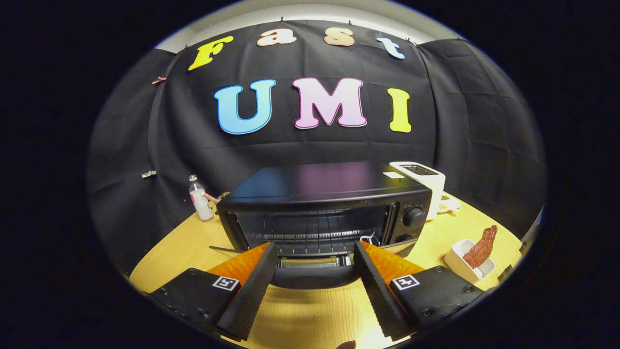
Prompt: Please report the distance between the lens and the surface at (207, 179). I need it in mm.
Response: around 692 mm

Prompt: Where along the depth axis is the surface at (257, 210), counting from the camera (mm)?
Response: around 185 mm

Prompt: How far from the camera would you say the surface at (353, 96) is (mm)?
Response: around 691 mm

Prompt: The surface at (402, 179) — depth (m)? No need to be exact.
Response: around 0.24 m

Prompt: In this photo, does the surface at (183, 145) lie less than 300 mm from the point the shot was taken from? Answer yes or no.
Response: no

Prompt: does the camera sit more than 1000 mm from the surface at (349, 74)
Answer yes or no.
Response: no

